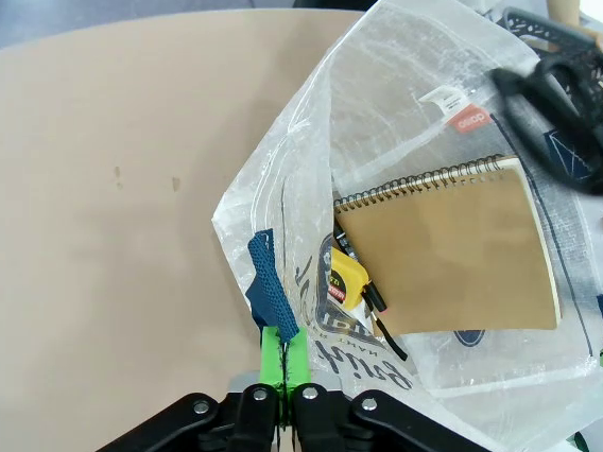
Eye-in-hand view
Find the distance between the spot at (x=55, y=215) and the brown spiral notebook @ (x=447, y=244). Answer in a sentence.
The real-world distance between the spot at (x=55, y=215) and the brown spiral notebook @ (x=447, y=244) is approximately 35.2 cm.
depth of the spot at (x=167, y=374)
Tell me briefly.
The scene depth at the spot at (x=167, y=374) is 33.7 cm.
Could you estimate how far the brown spiral notebook @ (x=447, y=244) is from the camera? Answer in a sentence.
The estimated depth of the brown spiral notebook @ (x=447, y=244) from the camera is 27.9 cm.
The spot at (x=55, y=215) nearer to the lens than the spot at (x=533, y=432)? Return a boolean.
false
How far away from the viewer does the spot at (x=463, y=325) sit? Answer in a sentence.
The spot at (x=463, y=325) has a depth from the camera of 29.9 cm.
How far away from the viewer does the spot at (x=588, y=374) sit? Tell me briefly.
The depth of the spot at (x=588, y=374) is 22.9 cm.
What distance separates the spot at (x=153, y=5) from the camera? Answer in a sentence.
The spot at (x=153, y=5) has a depth from the camera of 122.3 cm.
